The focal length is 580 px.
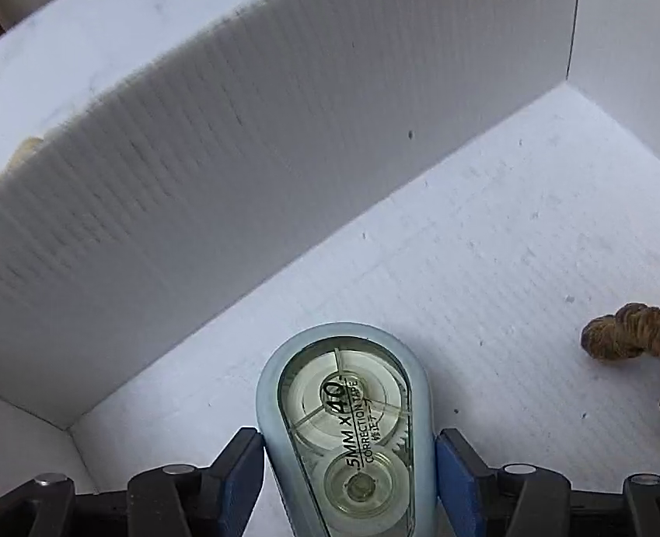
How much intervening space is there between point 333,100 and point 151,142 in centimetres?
6.2

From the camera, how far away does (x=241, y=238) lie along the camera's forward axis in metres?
0.207

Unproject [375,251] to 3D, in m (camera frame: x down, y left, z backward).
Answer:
(-0.007, -0.018, -0.229)

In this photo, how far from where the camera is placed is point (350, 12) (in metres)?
0.164

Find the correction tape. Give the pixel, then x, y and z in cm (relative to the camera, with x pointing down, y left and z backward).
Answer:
(343, 446), at (4.6, -0.3, -14.5)

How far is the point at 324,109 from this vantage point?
18.7cm

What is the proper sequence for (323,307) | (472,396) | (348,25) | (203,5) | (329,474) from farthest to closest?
1. (203,5)
2. (323,307)
3. (472,396)
4. (348,25)
5. (329,474)

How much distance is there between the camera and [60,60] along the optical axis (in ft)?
1.147

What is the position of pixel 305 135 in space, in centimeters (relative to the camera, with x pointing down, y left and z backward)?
(-4.4, 0.8, -19.1)

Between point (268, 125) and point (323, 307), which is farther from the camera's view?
point (323, 307)

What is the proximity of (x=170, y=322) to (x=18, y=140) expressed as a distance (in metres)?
0.196

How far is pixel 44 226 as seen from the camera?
15.1 cm

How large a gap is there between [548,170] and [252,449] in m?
0.172

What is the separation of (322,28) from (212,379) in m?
0.132

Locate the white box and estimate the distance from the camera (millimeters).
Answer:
(354, 111), 195 millimeters

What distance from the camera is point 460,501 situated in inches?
4.45

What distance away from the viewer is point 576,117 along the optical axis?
0.798ft

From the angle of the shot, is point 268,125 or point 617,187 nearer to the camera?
point 268,125

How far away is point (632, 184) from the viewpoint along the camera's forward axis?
22.2cm
